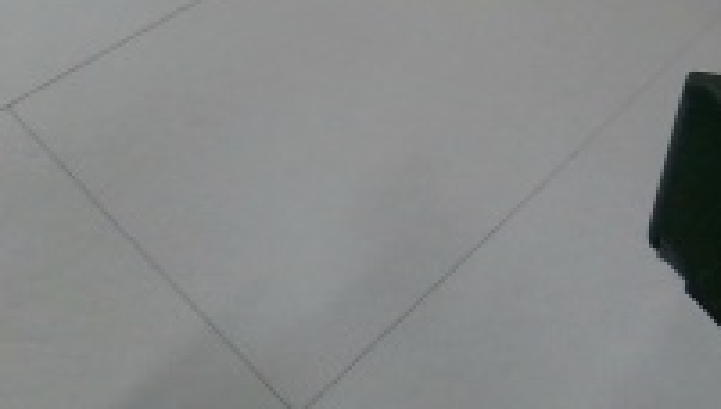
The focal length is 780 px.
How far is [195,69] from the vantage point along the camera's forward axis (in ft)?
0.590

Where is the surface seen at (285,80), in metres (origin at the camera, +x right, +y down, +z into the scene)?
(-0.018, -0.029, 0.182)

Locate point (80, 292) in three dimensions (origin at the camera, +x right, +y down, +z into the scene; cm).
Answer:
(-5.3, 1.7, 14.3)

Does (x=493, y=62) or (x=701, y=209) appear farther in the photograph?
(x=493, y=62)

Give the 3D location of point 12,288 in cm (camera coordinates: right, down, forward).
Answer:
(-6.6, 1.6, 14.1)

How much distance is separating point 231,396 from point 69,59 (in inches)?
3.55

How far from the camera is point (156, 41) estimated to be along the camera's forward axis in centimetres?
18.3

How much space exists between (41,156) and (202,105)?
3.7 centimetres

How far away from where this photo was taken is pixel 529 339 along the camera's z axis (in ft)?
0.509

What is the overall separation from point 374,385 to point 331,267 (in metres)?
0.025

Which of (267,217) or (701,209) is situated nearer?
(701,209)

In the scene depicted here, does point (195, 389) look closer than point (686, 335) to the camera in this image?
Yes

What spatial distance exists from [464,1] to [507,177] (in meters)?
0.057

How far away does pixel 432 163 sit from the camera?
0.176m

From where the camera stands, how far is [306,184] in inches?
6.55

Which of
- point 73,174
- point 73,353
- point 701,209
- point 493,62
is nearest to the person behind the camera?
point 701,209

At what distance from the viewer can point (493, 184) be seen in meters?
0.175

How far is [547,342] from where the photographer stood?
0.511ft

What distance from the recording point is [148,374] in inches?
5.38

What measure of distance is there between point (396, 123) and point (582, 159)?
0.043m

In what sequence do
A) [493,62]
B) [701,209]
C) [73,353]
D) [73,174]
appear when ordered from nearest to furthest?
[701,209] < [73,353] < [73,174] < [493,62]

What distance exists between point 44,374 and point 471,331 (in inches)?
3.13

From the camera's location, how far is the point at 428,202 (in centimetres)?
16.9
